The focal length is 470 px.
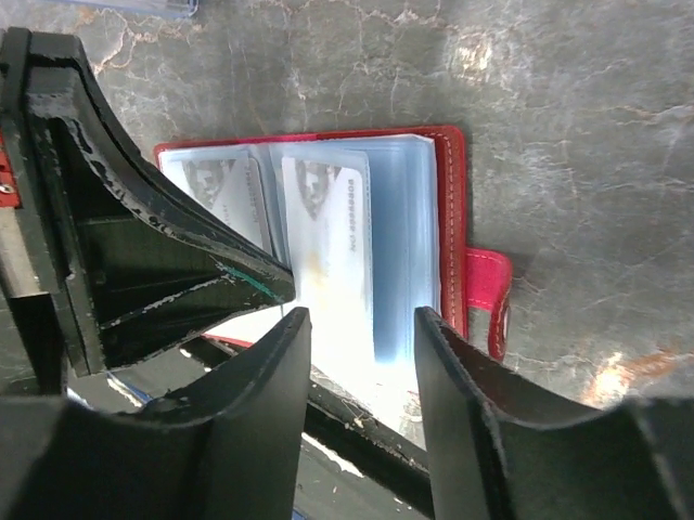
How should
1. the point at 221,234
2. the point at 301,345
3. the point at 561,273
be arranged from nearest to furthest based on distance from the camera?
the point at 301,345
the point at 561,273
the point at 221,234

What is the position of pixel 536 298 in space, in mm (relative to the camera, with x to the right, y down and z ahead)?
(63, 13, 153)

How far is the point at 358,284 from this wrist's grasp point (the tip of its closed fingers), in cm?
2.8

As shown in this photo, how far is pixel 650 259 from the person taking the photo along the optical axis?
13.1 centimetres

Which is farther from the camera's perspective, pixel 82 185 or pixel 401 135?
pixel 401 135

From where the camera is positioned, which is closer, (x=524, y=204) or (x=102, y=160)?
(x=102, y=160)

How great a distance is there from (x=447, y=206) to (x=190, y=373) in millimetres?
203

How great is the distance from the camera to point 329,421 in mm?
240

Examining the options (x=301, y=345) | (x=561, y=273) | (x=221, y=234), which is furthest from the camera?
(x=221, y=234)

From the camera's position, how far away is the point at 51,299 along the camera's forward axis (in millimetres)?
147

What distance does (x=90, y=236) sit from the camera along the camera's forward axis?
0.146 metres

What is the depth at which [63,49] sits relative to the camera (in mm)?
130

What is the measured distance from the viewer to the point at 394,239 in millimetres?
170

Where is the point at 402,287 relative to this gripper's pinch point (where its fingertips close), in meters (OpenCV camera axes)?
(0.016, -0.007, 0.026)

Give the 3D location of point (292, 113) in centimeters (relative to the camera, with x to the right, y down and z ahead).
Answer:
(-2.2, -5.9, 18.9)

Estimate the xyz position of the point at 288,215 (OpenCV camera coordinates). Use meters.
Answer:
(-0.023, -0.018, 0.193)

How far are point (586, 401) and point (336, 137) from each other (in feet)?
0.425

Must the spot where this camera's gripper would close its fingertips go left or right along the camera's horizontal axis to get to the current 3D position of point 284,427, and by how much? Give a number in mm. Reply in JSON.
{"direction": "left", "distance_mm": 17}

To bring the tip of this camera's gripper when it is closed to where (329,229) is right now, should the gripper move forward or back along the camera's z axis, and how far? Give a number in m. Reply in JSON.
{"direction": "forward", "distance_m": 0.029}

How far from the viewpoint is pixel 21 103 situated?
4.21 inches

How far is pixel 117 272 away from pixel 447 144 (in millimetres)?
118

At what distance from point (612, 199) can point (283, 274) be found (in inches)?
4.84

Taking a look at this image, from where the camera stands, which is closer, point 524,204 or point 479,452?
point 479,452

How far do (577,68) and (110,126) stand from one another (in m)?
0.137

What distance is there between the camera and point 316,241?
186mm

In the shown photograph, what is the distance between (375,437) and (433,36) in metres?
0.177

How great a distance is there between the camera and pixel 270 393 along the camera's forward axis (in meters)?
0.083
